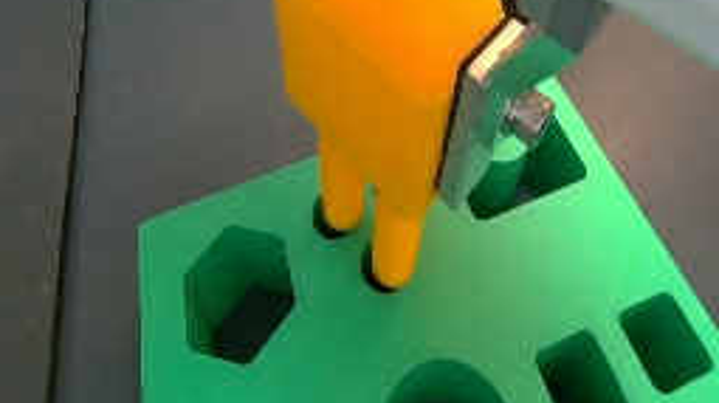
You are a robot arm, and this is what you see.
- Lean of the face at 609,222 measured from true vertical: 89 deg
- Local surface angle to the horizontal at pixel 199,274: 86 deg
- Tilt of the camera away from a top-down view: 34 deg
